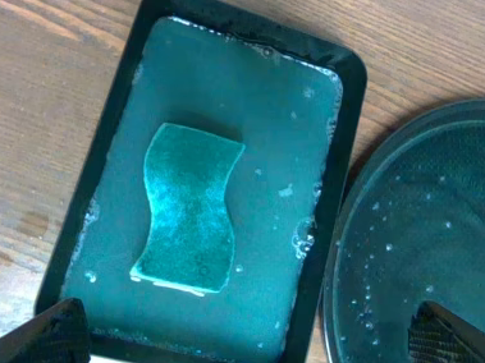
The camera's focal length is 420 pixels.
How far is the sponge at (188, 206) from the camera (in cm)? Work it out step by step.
Physical span: about 11.6 cm
Edges: (179, 289), (198, 129)
Span in pixels = sqrt((198 - 179)^2 + (289 - 129)^2) = 161 px
Distance = focal length * physical span / span in pixels = 420 * 11.6 / 161 = 30.3 cm
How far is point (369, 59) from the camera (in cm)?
38.6
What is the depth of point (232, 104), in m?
0.346
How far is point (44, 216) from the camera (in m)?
0.308
